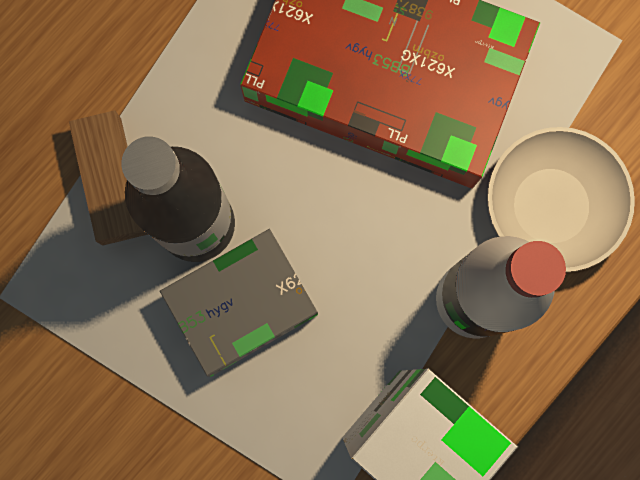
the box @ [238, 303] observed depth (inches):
30.3
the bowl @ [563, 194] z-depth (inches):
31.9
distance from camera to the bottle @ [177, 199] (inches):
24.8
